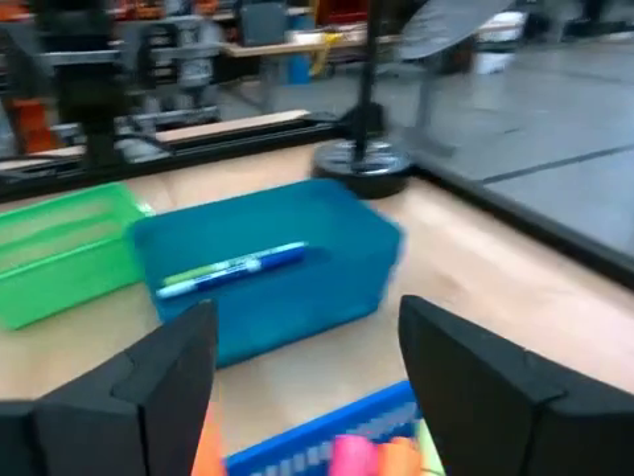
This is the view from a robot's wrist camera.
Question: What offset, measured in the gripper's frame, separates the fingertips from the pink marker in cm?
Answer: right by 3.0 centimeters, down by 9.7 centimeters, forward by 4.8 centimeters

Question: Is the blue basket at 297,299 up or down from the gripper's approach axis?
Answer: down

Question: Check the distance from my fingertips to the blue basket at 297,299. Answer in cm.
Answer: about 17.9 centimeters

